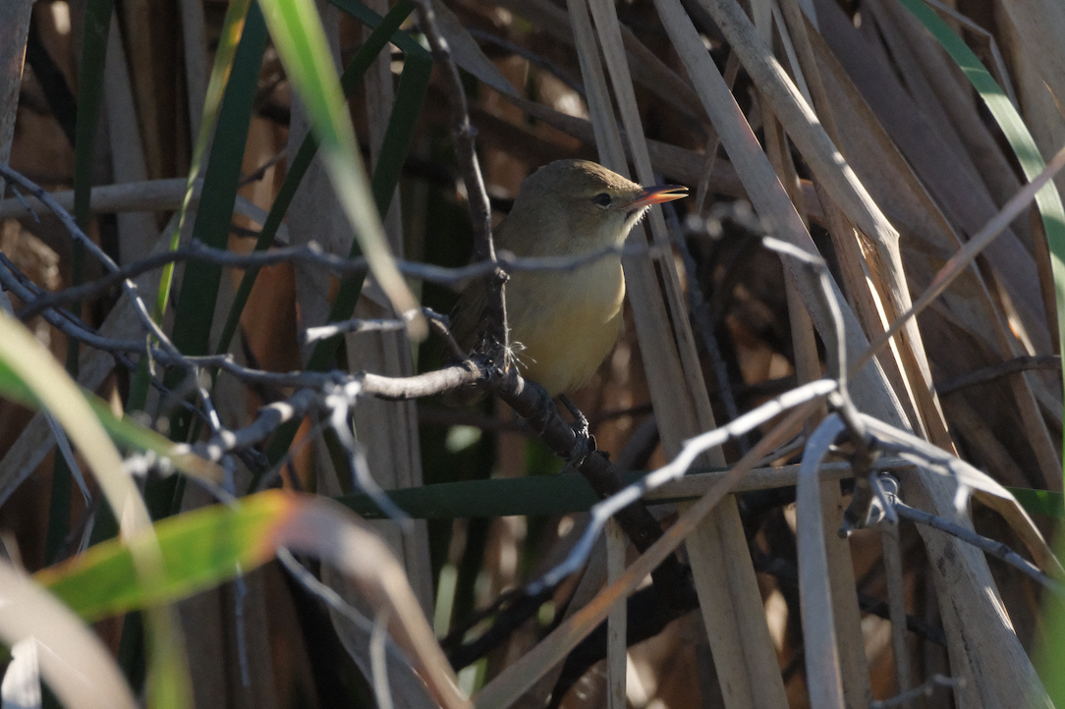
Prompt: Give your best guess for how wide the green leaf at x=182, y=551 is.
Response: 0.6 inches.

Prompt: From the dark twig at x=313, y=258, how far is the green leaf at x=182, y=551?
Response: 2.8 inches.

